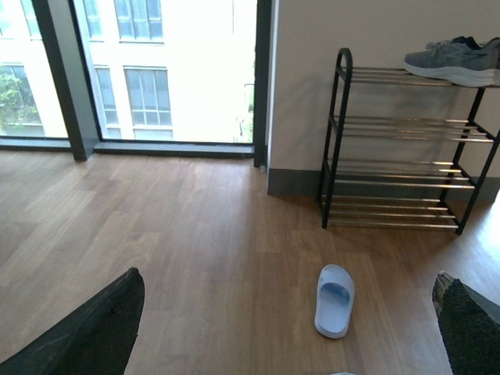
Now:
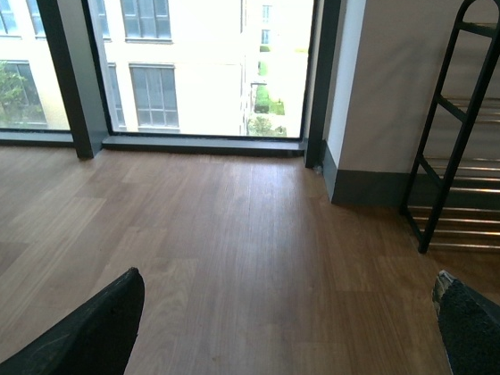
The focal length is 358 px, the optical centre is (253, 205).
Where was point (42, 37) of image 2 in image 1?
[37, 40]
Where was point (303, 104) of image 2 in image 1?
hidden
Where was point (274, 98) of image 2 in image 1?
hidden
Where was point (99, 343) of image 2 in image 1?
on the gripper
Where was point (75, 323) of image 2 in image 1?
on the gripper
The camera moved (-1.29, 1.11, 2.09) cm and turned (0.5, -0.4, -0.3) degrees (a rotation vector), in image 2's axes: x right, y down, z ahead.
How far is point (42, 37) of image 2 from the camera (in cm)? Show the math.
In image 1: (37, 40)
Lens distortion: small
Without the rotation = (37, 40) rotated by (-0.5, 0.4, 0.3) degrees = (42, 43)
Shift in y = 43 - 37 = 6 px, too small to triangulate
Depth by eye ≈ 130.7 cm
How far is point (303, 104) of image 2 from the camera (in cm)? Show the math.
In image 1: hidden, so can't triangulate
Depth by eye ≈ 138.1 cm
